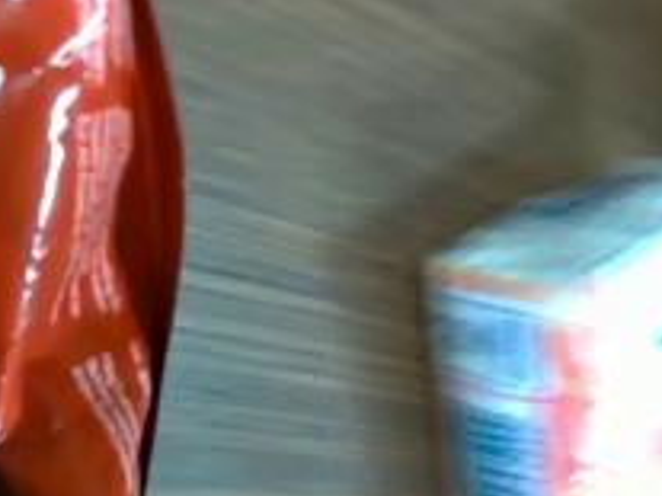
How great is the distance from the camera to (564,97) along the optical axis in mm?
172

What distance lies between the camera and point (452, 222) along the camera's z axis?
15.3 cm

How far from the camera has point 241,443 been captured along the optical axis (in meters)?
0.125

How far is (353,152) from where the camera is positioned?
13.5 cm

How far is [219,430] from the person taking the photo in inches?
4.80

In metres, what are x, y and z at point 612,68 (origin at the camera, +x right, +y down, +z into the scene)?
(0.044, -0.029, 0.183)

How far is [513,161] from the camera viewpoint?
0.534ft

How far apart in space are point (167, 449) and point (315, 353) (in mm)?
26

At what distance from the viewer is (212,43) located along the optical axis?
11.6 cm

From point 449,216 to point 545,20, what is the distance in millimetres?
36

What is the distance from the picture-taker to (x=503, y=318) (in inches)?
5.43

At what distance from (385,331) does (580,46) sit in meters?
0.061

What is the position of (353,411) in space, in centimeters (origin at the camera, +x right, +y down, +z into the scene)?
(0.2, 2.1, 14.0)

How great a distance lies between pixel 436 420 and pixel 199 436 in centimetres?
4.6

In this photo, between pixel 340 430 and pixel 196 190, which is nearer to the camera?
pixel 196 190

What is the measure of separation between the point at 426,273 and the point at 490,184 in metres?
0.019

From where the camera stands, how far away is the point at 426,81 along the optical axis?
145 millimetres

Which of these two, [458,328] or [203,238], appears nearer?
[203,238]

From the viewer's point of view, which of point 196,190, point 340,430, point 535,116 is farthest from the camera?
point 535,116

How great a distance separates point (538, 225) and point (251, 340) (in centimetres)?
4.8

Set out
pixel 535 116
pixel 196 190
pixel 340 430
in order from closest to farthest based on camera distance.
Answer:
pixel 196 190, pixel 340 430, pixel 535 116

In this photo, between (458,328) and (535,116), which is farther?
(535,116)

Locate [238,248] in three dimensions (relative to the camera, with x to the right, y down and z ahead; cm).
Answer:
(-1.1, 0.0, 12.2)
